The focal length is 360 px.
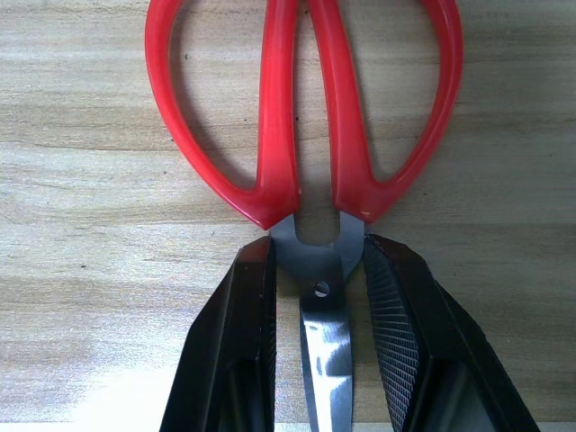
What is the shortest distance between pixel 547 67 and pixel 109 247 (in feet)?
0.477

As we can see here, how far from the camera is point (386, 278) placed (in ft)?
0.279

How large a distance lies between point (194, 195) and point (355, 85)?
0.186 ft

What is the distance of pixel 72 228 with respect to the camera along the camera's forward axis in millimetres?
108

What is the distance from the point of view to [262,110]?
9.9cm

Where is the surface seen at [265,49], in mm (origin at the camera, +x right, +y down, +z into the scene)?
(-5, -47, 98)

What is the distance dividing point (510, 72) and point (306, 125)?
65mm

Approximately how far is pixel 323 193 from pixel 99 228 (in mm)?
69

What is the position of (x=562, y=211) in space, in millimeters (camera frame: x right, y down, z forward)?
(85, -2, 107)

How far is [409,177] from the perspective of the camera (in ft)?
0.325

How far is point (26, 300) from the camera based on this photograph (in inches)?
4.25

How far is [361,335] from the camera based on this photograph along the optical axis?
100mm

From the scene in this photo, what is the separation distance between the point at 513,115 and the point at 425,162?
34 mm

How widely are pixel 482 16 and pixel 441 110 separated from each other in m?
0.035

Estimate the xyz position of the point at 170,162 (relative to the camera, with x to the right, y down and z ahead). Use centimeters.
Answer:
(-3.5, -1.7, 10.7)

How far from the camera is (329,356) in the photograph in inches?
3.91

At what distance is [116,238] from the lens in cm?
10.8

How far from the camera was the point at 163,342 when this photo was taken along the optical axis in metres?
0.108
